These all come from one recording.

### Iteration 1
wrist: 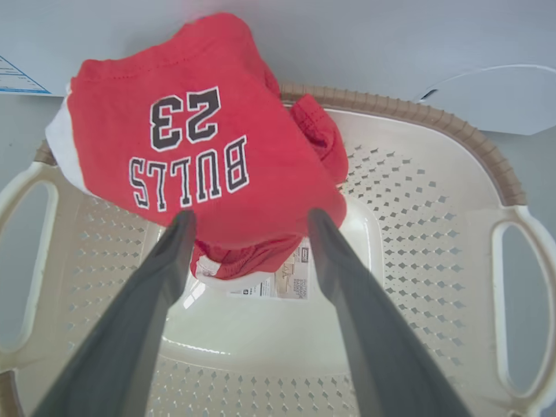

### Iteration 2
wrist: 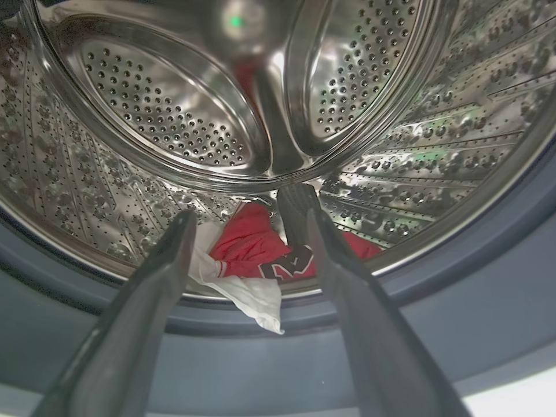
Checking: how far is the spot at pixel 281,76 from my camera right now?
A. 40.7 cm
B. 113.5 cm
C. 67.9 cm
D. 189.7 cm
A
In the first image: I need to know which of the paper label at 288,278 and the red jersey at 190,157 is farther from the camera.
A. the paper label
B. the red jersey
A
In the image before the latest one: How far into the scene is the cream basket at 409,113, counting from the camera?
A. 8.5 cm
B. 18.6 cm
B
